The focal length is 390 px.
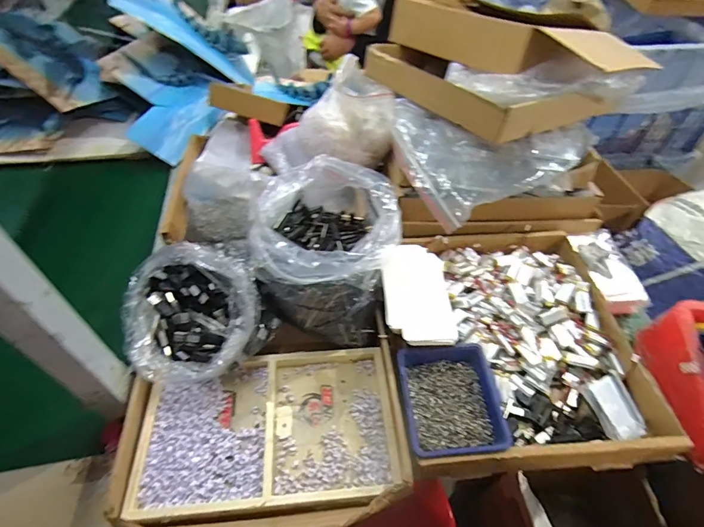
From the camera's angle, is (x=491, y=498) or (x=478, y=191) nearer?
(x=478, y=191)

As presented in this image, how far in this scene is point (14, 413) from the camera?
22.30 inches

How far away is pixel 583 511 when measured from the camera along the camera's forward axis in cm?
99.5

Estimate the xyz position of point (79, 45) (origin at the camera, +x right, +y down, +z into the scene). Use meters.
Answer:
(-0.753, -0.605, 1.089)

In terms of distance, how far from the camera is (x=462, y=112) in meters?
0.638

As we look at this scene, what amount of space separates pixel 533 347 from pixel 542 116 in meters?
0.379

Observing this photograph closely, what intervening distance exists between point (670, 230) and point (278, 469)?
4.222ft

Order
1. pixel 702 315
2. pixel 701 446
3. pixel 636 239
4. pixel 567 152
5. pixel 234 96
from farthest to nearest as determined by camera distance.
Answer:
pixel 636 239 > pixel 234 96 > pixel 567 152 > pixel 702 315 > pixel 701 446

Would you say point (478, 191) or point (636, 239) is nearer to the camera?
point (478, 191)

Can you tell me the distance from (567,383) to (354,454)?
1.080ft

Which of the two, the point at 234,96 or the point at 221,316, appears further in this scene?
the point at 234,96

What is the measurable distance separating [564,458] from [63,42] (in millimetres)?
1410

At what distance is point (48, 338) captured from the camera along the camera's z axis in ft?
1.254

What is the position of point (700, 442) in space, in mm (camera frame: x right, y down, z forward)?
(436, 224, 493)

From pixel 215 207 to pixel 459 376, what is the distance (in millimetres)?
506

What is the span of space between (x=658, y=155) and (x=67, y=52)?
2.047 m

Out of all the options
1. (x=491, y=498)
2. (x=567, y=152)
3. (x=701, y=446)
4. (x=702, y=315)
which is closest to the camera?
(x=701, y=446)

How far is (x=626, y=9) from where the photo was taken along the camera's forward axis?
1.658m

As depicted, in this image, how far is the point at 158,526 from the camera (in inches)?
17.53

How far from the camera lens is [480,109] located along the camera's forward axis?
0.612 m

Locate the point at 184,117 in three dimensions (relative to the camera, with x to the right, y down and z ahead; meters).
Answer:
(-0.426, -0.371, 0.998)

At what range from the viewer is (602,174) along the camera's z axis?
1.315m

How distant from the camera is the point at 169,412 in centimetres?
52.9
